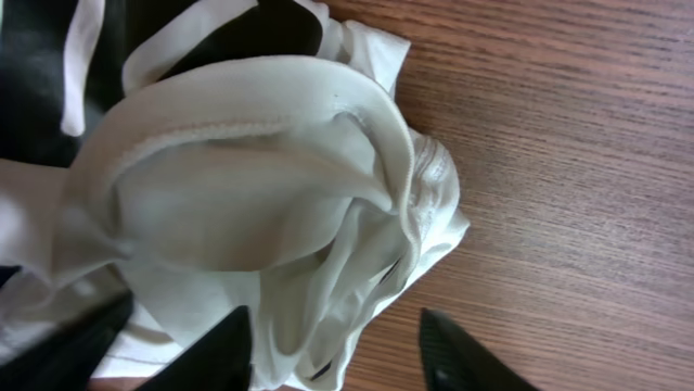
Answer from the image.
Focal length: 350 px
For this image, determine the depth of the spot at pixel (227,331). Give it in inches.
3.0
From this vantage point, how far off is the spot at pixel (515,228) in inches?
6.4
Straight-line distance, the spot at pixel (515,228) to the spot at pixel (86,39) in inches?
7.2
Does the spot at pixel (68,53) or the spot at pixel (614,352) sit farther from the camera?
spot at pixel (614,352)
How much more distant from the viewpoint is the spot at pixel (634,190) than the spot at pixel (86,39) in inches?
1.2
Could you estimate how far the spot at pixel (601,169) is from the camera in inches?
5.5
Compute the norm of the vector from the spot at pixel (68,53) to the spot at pixel (227,331). Give it in inches.
4.2
